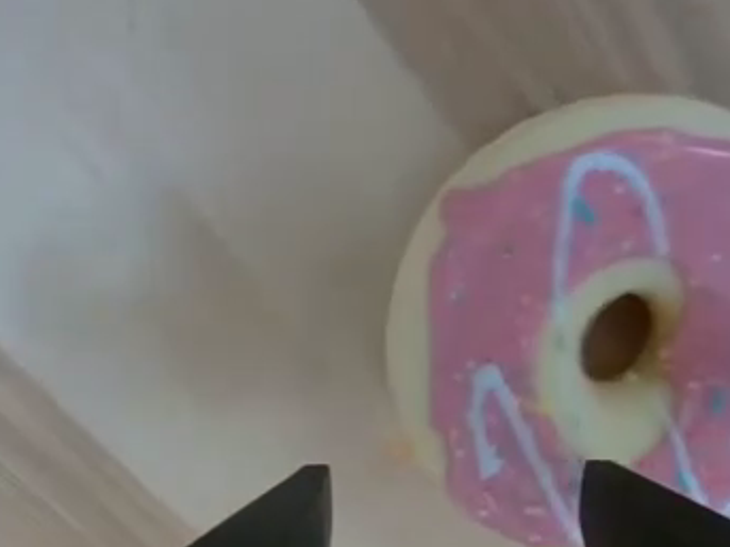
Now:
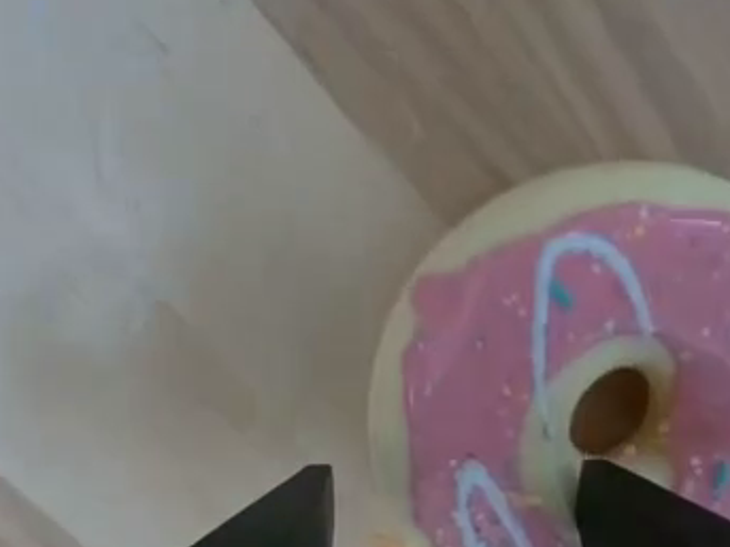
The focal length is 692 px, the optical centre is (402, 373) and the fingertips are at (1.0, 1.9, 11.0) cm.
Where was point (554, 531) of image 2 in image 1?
[561, 437]
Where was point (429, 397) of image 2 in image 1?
[453, 302]
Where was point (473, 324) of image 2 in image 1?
[499, 235]
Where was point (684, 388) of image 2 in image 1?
[689, 314]
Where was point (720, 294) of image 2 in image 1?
out of view
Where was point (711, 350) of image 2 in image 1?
[719, 276]
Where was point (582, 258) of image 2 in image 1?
[606, 177]
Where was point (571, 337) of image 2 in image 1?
[590, 254]
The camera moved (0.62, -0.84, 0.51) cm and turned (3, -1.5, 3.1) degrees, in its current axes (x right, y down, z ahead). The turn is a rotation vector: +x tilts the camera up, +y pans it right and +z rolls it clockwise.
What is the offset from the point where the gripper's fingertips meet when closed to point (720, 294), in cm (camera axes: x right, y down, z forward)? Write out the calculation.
Same point in image 1: out of view, so can't triangulate
Depth by eye: about 10.6 cm
Right of the camera = (x - centre x) * depth / focal length = (720 - 402) * 10.6 / 692 = 4.9 cm
Down from the camera = (y - centre y) * depth / focal length = (294 - 373) * 10.6 / 692 = -1.2 cm
Offset = (right, down, depth) - fingertips = (4.9, -1.2, 10.6) - (1.0, 1.9, 11.0) = (3.9, -3.1, -0.4) cm
Would the fingertips close on that exact spot? no
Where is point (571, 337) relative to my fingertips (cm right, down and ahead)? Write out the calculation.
Same point in image 1: (590, 254)
Lens distortion: small
With the camera's turn undone = (590, 254) rotated by (-3, 1.5, -3.1) degrees = (602, 280)
Shift in y = 280 - 337 = -57 px
Pixels from centre = 280 - 373 = -93 px
Depth = (focal length * move down - pixels from centre * move ahead) / shift = (692 * (-0.84) - (-93) * 0.51) / (-57) = (-581.28 - (-47.43)) / (-57) = -533.85 / (-57) = 9.4 cm
Right of the camera = (x - centre x) * depth / focal length = (571 - 402) * 9.4 / 692 = 2.3 cm
Down from the camera = (y - centre y) * depth / focal length = (337 - 373) * 9.4 / 692 = -0.5 cm
Offset = (right, down, depth) - fingertips = (2.3, -0.5, 9.4) - (1.0, 1.9, 11.0) = (1.3, -2.4, -1.6) cm
Would the fingertips close on that exact spot? no
